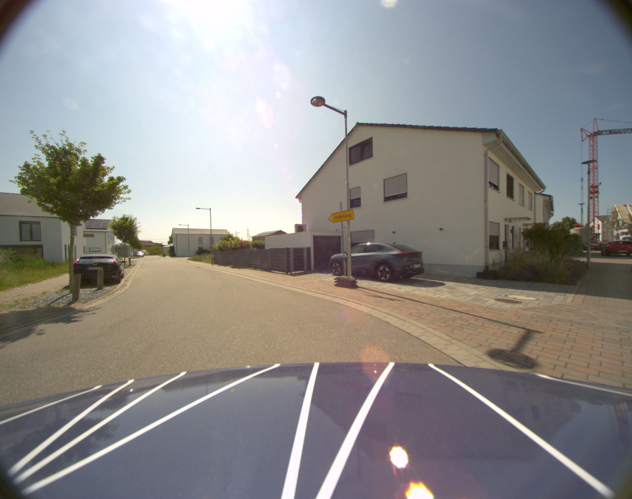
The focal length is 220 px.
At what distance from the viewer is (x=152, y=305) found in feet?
23.6

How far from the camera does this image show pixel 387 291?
7680 millimetres

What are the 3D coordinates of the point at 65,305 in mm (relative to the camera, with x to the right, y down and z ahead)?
(-8056, 1704, 7110)

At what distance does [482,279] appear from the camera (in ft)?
29.7

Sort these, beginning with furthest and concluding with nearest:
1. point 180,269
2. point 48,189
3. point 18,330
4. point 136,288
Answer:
point 180,269 → point 136,288 → point 48,189 → point 18,330

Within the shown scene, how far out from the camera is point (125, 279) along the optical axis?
13.9m

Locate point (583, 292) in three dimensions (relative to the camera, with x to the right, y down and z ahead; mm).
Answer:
(8455, 1289, 7036)

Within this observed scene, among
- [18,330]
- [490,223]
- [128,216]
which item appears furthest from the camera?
[128,216]

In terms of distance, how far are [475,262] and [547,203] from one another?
23.8 metres

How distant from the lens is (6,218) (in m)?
25.4

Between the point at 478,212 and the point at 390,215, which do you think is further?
the point at 390,215

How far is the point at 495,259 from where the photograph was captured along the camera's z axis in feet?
33.9

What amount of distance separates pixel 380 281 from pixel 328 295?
2.64 metres

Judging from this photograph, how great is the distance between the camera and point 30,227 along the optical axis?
28.2 meters

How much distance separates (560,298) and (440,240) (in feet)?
15.5

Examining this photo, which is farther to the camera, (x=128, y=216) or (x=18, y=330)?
(x=128, y=216)

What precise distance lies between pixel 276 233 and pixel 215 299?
72116 mm

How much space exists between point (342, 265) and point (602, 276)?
38.1ft

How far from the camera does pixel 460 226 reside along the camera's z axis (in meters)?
9.83

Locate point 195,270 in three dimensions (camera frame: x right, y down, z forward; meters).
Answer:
(-10.10, 1.55, 18.41)

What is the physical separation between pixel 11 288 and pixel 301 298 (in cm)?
1340

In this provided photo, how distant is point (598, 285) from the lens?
812 cm

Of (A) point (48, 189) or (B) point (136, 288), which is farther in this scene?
(B) point (136, 288)
